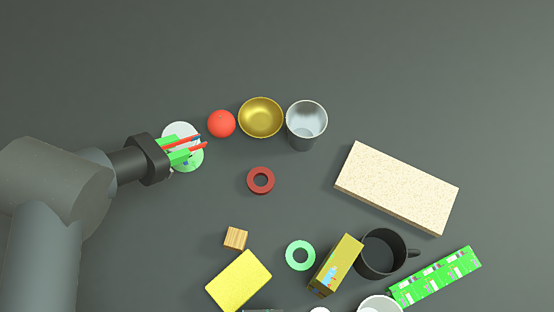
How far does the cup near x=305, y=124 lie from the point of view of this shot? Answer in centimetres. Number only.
105.7
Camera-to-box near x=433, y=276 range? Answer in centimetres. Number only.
93.1
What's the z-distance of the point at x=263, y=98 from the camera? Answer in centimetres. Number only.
106.8
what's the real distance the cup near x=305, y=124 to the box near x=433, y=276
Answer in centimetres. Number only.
41.3
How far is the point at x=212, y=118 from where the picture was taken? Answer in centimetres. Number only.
101.4
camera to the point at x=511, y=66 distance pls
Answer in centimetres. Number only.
115.8
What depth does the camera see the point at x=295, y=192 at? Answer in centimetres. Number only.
101.8
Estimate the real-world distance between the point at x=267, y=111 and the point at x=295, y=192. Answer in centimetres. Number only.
19.9
